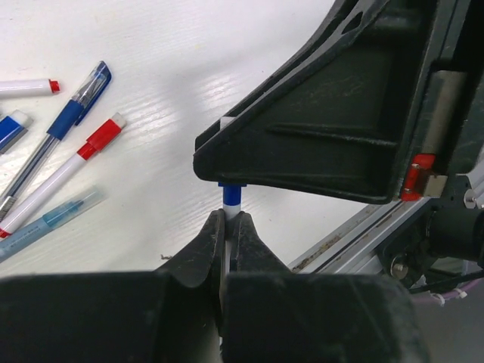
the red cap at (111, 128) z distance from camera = 8 in
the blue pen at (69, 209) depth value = 8 in
